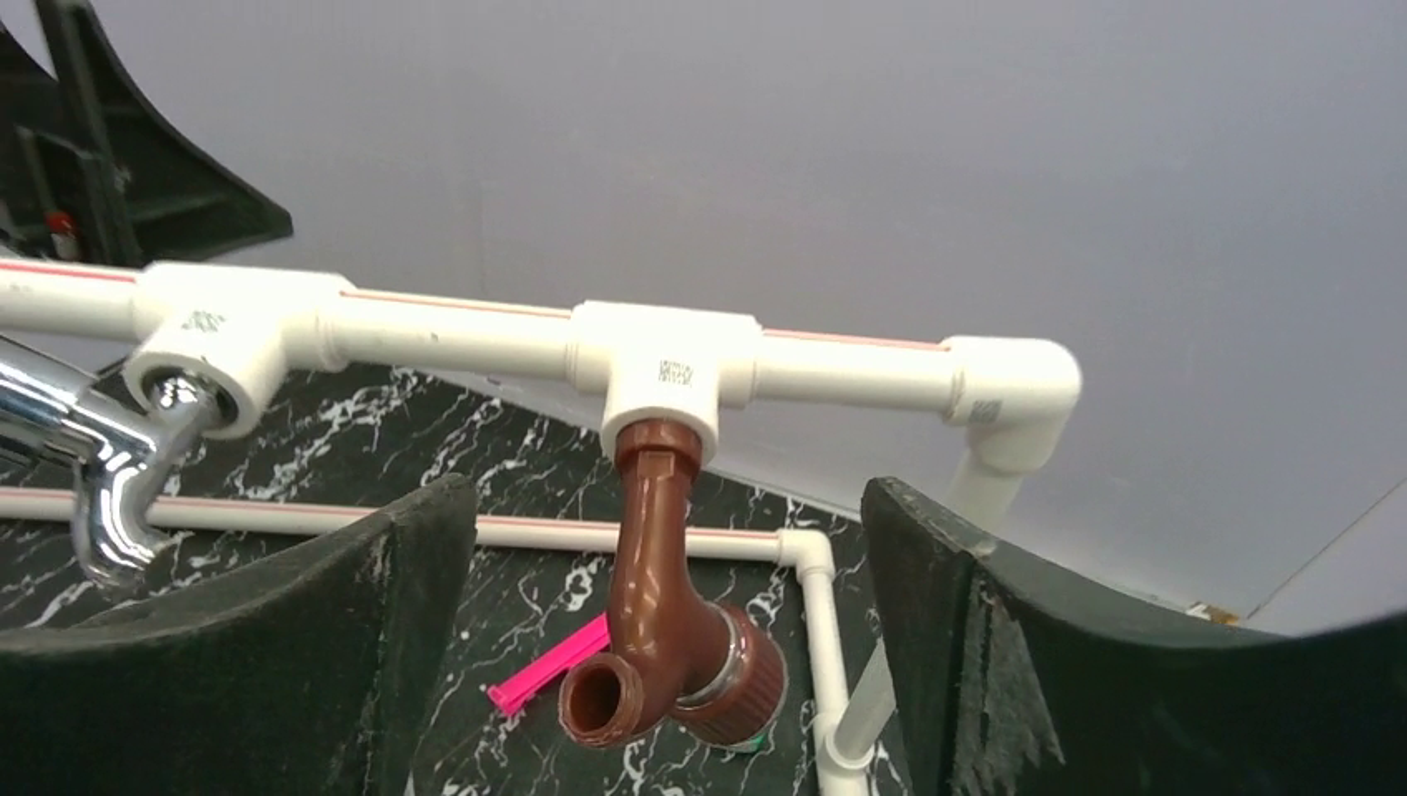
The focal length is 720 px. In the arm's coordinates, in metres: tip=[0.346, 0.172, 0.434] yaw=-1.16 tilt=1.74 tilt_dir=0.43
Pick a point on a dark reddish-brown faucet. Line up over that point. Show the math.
Dark reddish-brown faucet: at (664, 612)
Where the gripper would land: (657, 616)
Gap right in the image ≈ 0.002 m
Gap up in the image ≈ 0.001 m
Image right, in the arm's axes = (cos(yaw), sin(yaw)) = (cos(-1.16), sin(-1.16)) = (0.399, -0.917)
Image up, in the arm's axes = (-sin(yaw), cos(yaw)) = (0.917, 0.399)
Move = gap right × image right + gap up × image up = 0.002 × (0.399, -0.917) + 0.001 × (0.917, 0.399) = (0.002, -0.001) m
Target = tip + move = (0.346, 0.172) + (0.002, -0.001) = (0.348, 0.171) m
Distance to move = √(0.002² + (-0.001)²) = 0.002 m
Lined up already (within 0.02 m)? 0.002 < 0.02, so yes
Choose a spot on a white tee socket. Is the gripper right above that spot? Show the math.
White tee socket: at (664, 373)
Where the gripper would land: (657, 616)
Gap right in the image ≈ -0.001 m
Gap up in the image ≈ 0.080 m
Image right, in the arm's axes = (cos(yaw), sin(yaw)) = (cos(-1.16), sin(-1.16)) = (0.399, -0.917)
Image up, in the arm's axes = (-sin(yaw), cos(yaw)) = (0.917, 0.399)
Move = gap right × image right + gap up × image up = -0.001 × (0.399, -0.917) + 0.080 × (0.917, 0.399) = (0.073, 0.033) m
Target = tip + move = (0.346, 0.172) + (0.073, 0.033) = (0.419, 0.205) m
Distance to move = √(0.073² + 0.033²) = 0.080 m
Lined up (within 0.02 m)? 0.080 ≥ 0.02, so no
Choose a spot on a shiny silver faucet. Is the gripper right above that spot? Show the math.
Shiny silver faucet: at (102, 473)
Where the gripper would land: (657, 616)
Gap right in the image ≈ -0.147 m
Gap up in the image ≈ 0.030 m
Image right, in the arm's axes = (cos(yaw), sin(yaw)) = (cos(-1.16), sin(-1.16)) = (0.399, -0.917)
Image up, in the arm's axes = (-sin(yaw), cos(yaw)) = (0.917, 0.399)
Move = gap right × image right + gap up × image up = -0.147 × (0.399, -0.917) + 0.030 × (0.917, 0.399) = (-0.031, 0.147) m
Target = tip + move = (0.346, 0.172) + (-0.031, 0.147) = (0.315, 0.319) m
Distance to move = √((-0.031)² + 0.147²) = 0.150 m
Lined up (within 0.02 m)? 0.150 ≥ 0.02, so no
